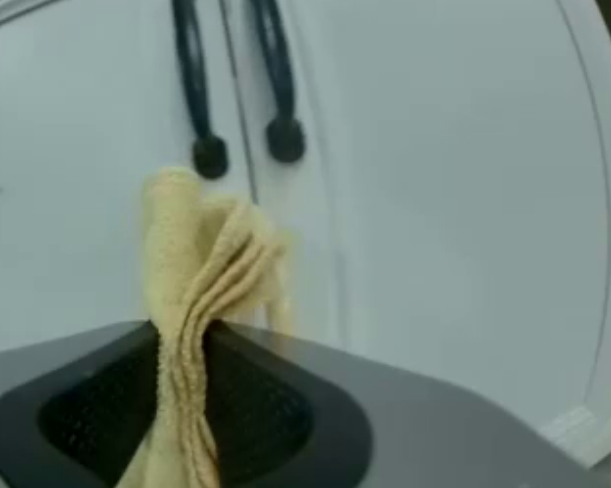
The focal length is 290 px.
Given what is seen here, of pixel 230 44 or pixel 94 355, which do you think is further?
pixel 230 44

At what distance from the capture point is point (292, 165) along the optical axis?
14.3 cm

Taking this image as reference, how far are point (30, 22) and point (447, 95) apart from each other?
265 mm

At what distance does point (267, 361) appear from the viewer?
85 millimetres

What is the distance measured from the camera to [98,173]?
0.423 ft

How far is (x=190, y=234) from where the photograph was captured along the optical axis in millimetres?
98

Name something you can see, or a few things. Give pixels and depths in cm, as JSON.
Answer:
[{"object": "yellow cloth", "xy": [212, 249], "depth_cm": 9.9}]

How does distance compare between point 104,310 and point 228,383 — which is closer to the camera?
point 228,383

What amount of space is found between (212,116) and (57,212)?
0.107 meters

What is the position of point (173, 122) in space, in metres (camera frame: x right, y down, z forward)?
(-0.064, -0.061, 0.130)

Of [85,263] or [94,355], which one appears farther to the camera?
[85,263]

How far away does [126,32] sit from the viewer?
0.383 ft

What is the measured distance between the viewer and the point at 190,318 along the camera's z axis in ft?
0.316

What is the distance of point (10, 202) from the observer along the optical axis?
0.396 ft

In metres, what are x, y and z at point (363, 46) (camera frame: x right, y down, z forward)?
(0.037, -0.099, 0.140)

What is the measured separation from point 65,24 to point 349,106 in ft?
0.590

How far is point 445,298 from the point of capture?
0.555ft

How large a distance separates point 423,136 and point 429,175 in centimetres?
2.0
